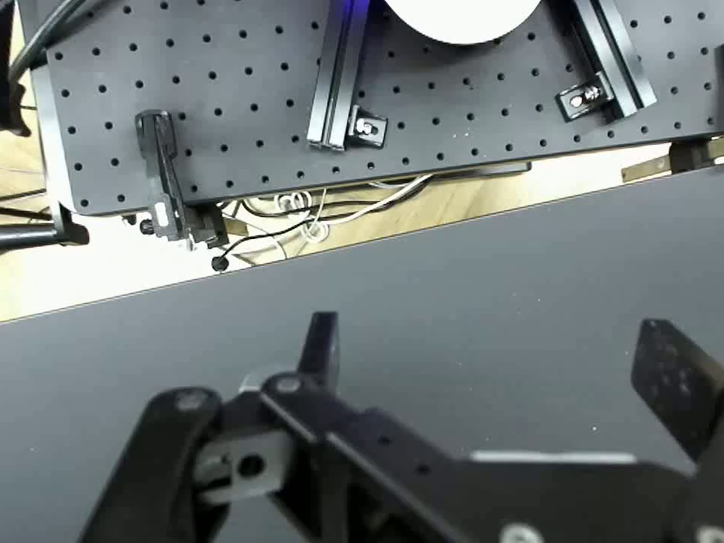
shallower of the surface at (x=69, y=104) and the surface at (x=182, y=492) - The surface at (x=182, y=492).
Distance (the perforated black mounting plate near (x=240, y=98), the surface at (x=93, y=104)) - 131 mm.
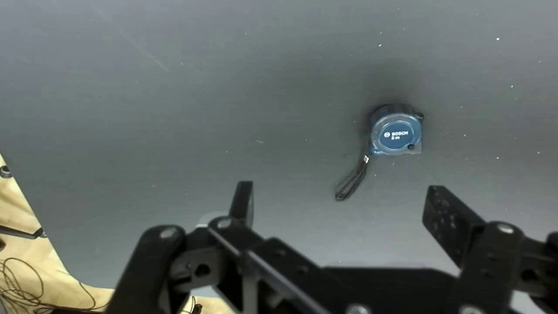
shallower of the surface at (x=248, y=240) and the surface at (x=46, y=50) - The surface at (x=248, y=240).
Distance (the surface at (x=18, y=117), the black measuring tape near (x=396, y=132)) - 532 mm.
